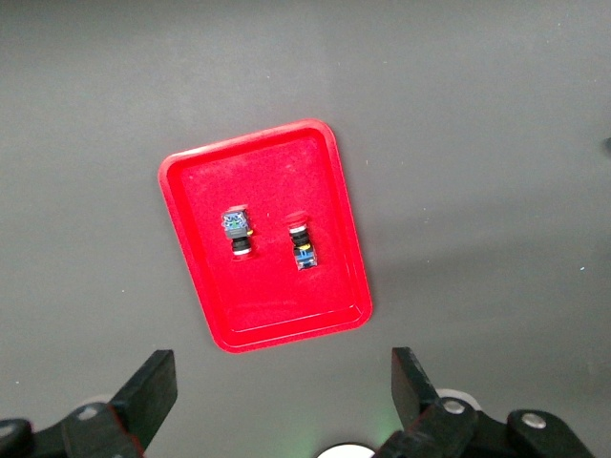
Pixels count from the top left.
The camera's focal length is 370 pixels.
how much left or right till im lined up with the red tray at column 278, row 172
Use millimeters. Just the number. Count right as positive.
-36

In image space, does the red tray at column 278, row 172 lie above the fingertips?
yes

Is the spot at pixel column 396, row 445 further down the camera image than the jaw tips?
yes

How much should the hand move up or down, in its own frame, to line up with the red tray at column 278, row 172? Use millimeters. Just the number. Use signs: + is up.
119

